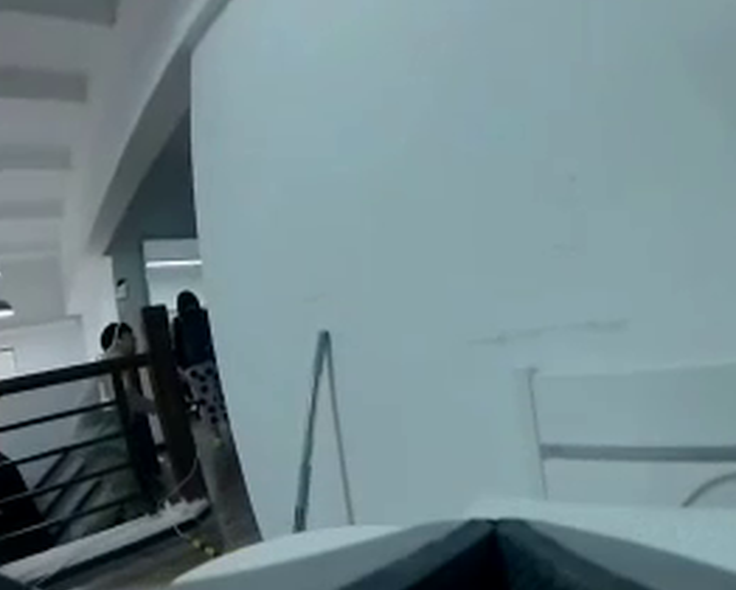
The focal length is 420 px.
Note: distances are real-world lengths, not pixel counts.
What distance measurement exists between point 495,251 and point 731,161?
34.7cm

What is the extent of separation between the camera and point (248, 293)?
1.265 metres

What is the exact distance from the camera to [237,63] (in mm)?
1289

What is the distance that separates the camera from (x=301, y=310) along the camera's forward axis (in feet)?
3.427

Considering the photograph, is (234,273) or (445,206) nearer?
(445,206)

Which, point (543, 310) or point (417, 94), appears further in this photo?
point (417, 94)

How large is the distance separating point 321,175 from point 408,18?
375mm

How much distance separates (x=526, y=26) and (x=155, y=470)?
304.9 cm

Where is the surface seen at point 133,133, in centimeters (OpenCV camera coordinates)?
(-127.4, -83.4, 219.3)

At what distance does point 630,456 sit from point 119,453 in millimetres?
2812

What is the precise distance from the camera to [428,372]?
29.07 inches

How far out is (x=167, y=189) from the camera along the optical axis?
3.119 metres

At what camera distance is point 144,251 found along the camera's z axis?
183.83 inches

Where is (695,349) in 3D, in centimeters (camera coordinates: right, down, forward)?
(37.5, 6.5, 39.2)

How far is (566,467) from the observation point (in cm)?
50.1

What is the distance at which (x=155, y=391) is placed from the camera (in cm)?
244.2

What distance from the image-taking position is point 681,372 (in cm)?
38.1

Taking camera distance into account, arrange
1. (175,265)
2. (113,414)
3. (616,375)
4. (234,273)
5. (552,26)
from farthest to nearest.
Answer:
(175,265) → (113,414) → (234,273) → (552,26) → (616,375)

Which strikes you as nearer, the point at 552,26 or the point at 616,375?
the point at 616,375

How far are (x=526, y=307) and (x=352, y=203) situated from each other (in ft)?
1.436

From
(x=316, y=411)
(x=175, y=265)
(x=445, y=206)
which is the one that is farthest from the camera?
(x=175, y=265)

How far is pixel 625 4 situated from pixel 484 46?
22.8 centimetres

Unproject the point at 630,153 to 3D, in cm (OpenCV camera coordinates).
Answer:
(31.4, -18.2, 43.9)
